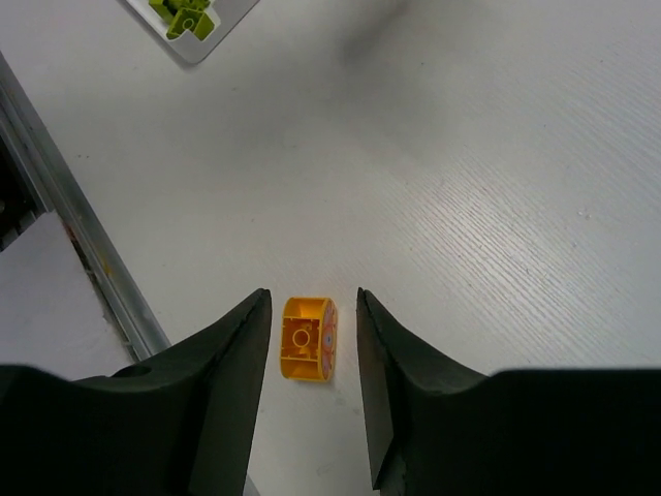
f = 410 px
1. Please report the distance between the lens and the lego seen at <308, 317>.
Around 30 cm
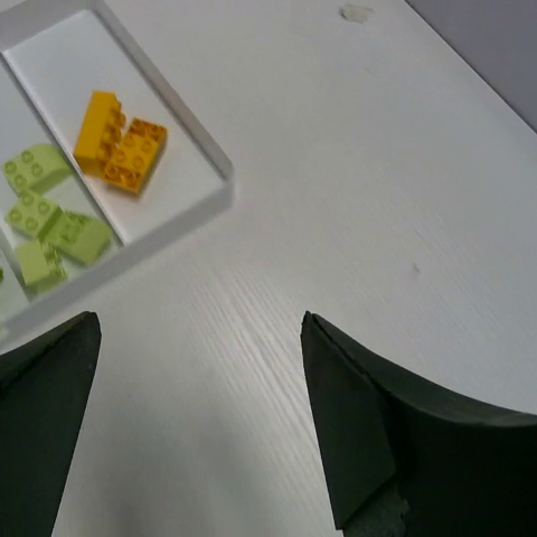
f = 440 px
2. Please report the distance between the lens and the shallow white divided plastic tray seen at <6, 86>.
Around 41 cm
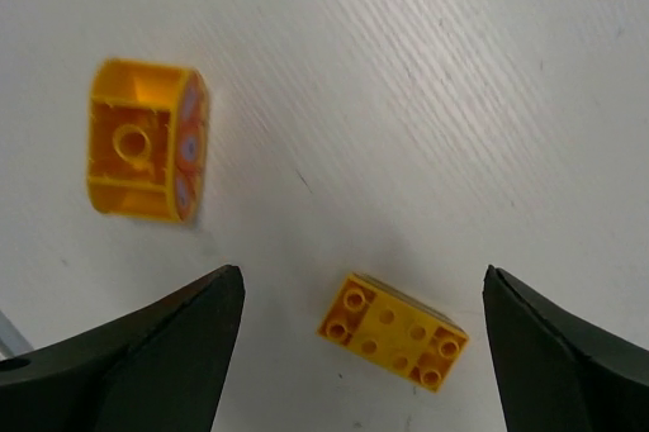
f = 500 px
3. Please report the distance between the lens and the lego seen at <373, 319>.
Around 22 cm
